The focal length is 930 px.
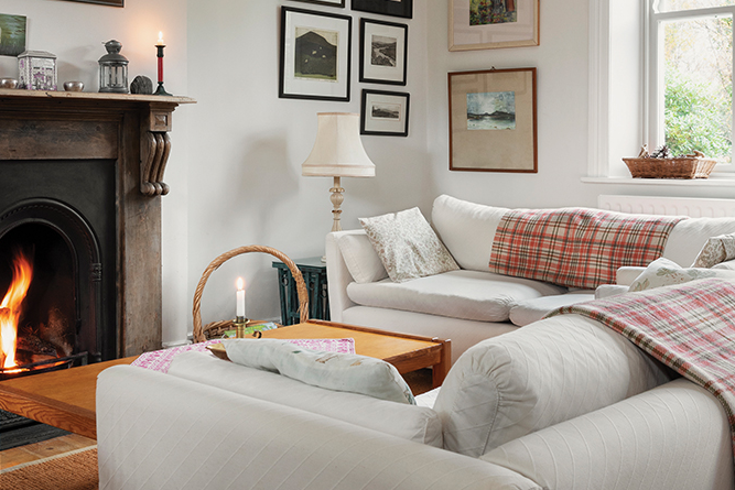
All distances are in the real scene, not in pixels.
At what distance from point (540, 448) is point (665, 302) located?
734 mm

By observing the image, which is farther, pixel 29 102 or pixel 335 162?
pixel 335 162

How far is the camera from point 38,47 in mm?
3929

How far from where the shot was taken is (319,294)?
199 inches

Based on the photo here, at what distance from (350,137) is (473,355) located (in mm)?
3631

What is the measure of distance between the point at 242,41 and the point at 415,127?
1.54 meters

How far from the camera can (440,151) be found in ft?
20.3

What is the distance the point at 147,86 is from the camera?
4.15m

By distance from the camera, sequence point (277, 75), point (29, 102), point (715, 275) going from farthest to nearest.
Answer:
point (277, 75) → point (29, 102) → point (715, 275)

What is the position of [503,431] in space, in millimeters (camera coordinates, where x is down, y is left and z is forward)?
(292, -212, 1468)

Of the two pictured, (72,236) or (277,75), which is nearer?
(72,236)

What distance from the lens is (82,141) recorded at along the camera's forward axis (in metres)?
4.04

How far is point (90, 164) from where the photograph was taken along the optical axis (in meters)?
4.12

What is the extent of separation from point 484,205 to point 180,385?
4.04 meters

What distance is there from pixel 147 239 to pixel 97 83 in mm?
731

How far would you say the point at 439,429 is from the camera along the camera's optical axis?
58.3 inches

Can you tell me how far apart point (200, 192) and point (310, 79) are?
3.38 feet

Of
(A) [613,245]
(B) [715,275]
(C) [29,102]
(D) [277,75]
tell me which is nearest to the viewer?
(B) [715,275]

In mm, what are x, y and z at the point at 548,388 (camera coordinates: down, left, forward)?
(231, -291, 1514)

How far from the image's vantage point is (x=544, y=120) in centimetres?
572

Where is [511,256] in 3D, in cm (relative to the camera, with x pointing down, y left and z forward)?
(6, -73, 475)

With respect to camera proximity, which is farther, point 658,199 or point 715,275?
point 658,199

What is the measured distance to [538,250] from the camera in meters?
4.67
